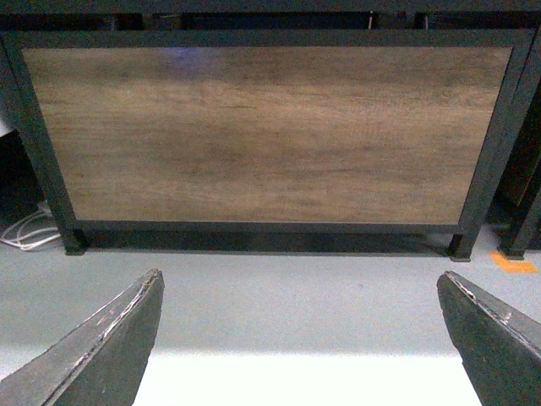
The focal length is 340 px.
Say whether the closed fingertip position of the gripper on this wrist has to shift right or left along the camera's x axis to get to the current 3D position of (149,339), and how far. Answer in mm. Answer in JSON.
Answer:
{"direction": "left", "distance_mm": 41}

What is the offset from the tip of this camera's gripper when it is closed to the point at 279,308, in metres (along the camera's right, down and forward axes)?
(0.013, 0.212, 0.680)

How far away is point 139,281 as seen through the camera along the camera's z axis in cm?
8.9

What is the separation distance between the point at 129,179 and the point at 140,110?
18.0 centimetres

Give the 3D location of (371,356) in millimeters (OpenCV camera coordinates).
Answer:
(203, 300, 672)

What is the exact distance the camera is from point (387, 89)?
2.236ft

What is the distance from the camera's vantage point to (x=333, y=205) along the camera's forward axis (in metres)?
0.83

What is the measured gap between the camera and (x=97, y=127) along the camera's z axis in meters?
0.74

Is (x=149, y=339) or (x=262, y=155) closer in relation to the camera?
(x=149, y=339)

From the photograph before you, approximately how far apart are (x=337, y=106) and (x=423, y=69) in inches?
7.07

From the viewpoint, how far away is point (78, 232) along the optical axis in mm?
925

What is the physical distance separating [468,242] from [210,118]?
0.73 m

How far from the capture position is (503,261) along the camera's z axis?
3.014 feet

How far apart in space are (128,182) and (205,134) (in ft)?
0.77

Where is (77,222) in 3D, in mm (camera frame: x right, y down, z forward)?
(-511, 39, 885)

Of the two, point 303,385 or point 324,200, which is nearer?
point 303,385

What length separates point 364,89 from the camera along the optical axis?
0.68 meters

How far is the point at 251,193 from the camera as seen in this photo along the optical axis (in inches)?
32.30

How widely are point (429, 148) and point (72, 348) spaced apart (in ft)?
2.63

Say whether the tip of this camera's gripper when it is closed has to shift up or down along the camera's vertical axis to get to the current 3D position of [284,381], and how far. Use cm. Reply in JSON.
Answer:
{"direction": "down", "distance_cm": 30.7}

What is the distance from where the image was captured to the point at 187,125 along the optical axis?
731mm

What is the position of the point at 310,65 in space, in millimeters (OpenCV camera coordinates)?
(79, -278, 660)

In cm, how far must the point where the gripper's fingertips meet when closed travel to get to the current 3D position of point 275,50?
63.5

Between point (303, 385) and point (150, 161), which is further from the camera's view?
point (150, 161)

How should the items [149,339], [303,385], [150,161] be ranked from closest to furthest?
1. [149,339]
2. [303,385]
3. [150,161]

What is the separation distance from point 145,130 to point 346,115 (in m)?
0.44

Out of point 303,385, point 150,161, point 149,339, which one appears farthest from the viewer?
point 150,161
